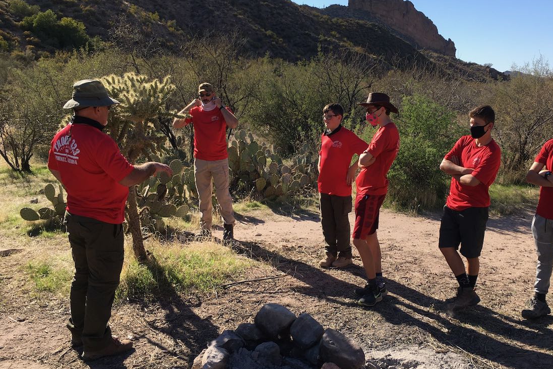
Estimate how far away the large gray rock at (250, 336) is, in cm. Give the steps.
Opposite edges: (240, 323), (258, 344)
Actual size ≈ 20.4 cm
Apparent size = √((258 - 240)² + (344 - 323)²) = 28 px
Focal length ≈ 410 px
Distance from the camera = focal length · actual size / apparent size = 410 · 20.4 / 28 = 298.7 cm
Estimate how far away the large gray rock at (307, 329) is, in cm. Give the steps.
Opposite edges: (316, 320), (295, 344)
Actual size ≈ 23.8 cm
Apparent size = √((316 - 295)² + (344 - 320)²) = 32 px
Distance from the camera = focal length · actual size / apparent size = 410 · 23.8 / 32 = 304.9 cm
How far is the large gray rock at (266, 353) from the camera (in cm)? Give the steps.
Opposite edges: (251, 354), (280, 354)
Actual size ≈ 20.6 cm
Apparent size = 280 - 251 = 29 px
Distance from the camera = focal length · actual size / apparent size = 410 · 20.6 / 29 = 291.2 cm
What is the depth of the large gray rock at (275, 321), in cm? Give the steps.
Opposite edges: (260, 308), (288, 330)
Actual size ≈ 27.4 cm
Apparent size = √((288 - 260)² + (330 - 308)²) = 36 px
Distance from the camera = focal length · actual size / apparent size = 410 · 27.4 / 36 = 312.1 cm
